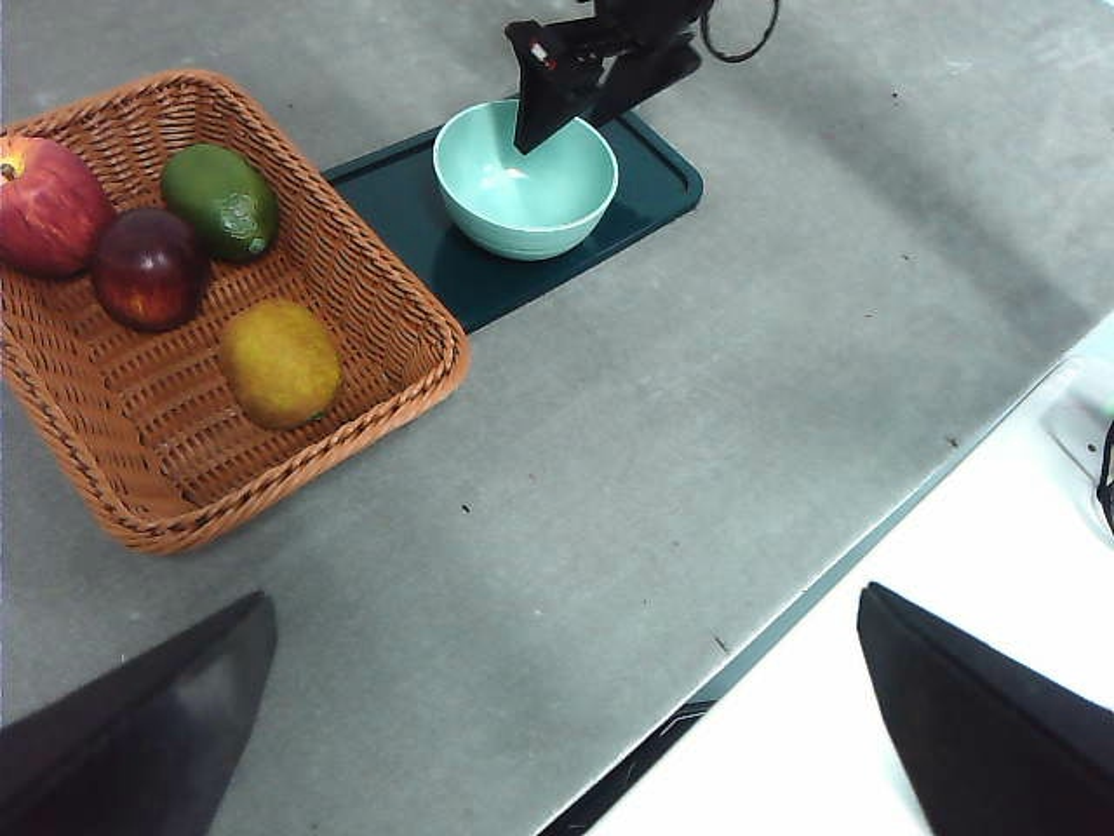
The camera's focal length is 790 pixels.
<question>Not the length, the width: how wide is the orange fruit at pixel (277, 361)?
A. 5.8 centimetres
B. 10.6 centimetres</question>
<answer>A</answer>
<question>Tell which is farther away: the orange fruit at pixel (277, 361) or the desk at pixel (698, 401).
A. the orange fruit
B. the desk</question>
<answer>B</answer>
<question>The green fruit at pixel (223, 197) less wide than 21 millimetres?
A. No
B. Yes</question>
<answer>A</answer>
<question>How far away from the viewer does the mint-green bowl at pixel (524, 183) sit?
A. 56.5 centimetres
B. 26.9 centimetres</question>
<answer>A</answer>
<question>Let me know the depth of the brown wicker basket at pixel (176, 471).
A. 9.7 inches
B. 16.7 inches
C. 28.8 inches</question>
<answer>B</answer>
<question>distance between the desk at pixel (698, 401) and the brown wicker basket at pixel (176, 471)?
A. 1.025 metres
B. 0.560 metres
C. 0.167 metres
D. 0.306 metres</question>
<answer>D</answer>
